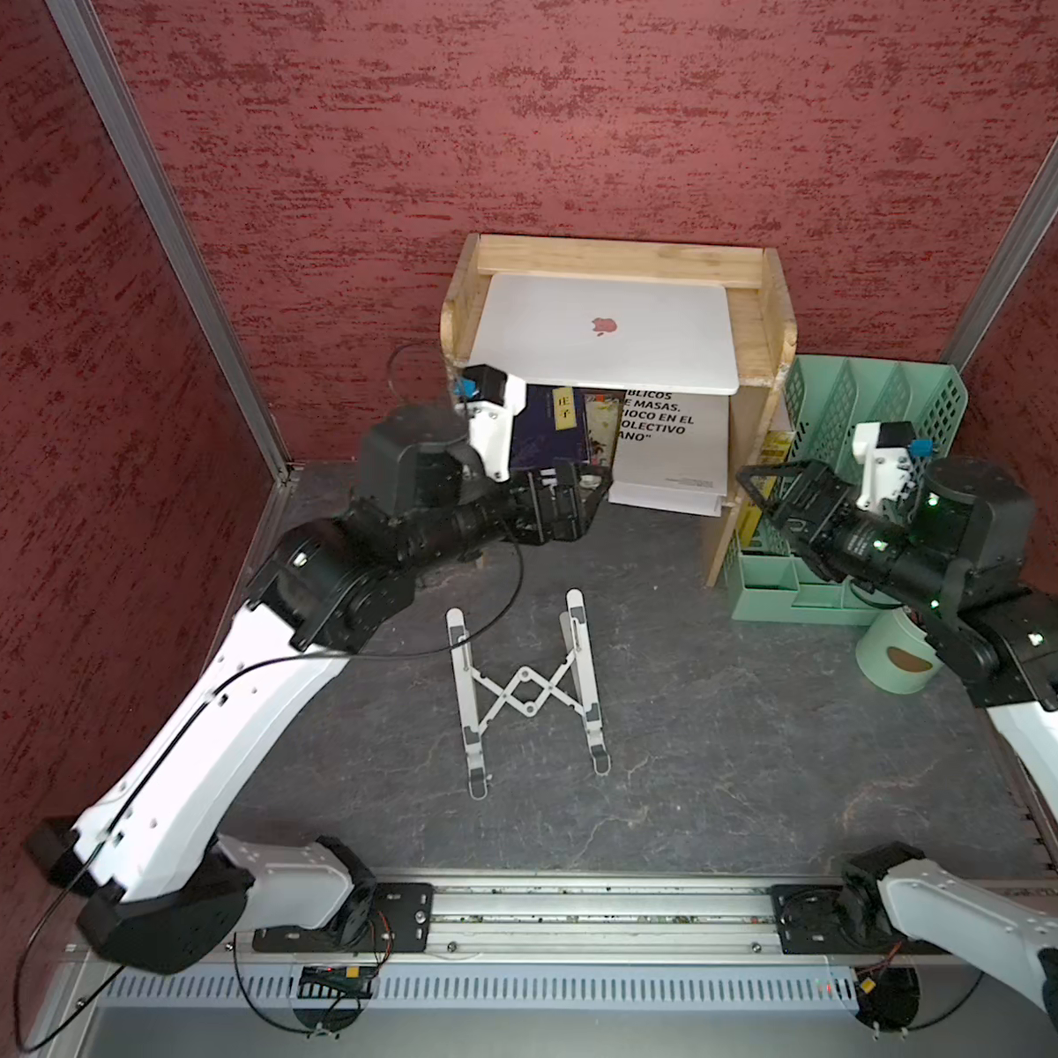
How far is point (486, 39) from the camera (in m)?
0.733
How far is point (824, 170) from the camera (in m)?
0.849
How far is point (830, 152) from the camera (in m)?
0.833
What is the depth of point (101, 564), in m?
0.788
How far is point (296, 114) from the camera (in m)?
0.802
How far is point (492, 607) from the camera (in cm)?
103.3
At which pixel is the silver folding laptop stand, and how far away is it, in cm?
(527, 690), 88.0 cm
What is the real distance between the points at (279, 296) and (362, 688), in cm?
61.8
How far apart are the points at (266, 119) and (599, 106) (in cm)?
41.8
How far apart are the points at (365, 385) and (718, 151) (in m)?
0.667
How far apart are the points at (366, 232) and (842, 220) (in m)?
0.677
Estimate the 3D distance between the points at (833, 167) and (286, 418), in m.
0.974
